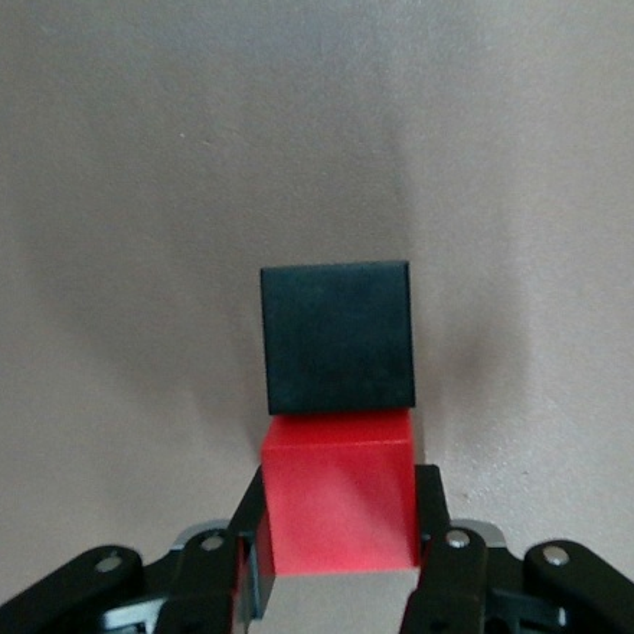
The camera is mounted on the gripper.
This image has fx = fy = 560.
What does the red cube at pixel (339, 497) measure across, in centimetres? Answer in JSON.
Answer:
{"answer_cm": 3.3}
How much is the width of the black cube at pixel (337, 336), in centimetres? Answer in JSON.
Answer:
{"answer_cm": 3.3}
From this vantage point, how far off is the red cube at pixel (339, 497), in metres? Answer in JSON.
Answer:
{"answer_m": 0.123}
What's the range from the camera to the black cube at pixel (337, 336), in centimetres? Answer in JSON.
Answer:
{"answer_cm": 12.5}
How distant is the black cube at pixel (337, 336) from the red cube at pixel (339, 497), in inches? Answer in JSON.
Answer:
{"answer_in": 1.4}
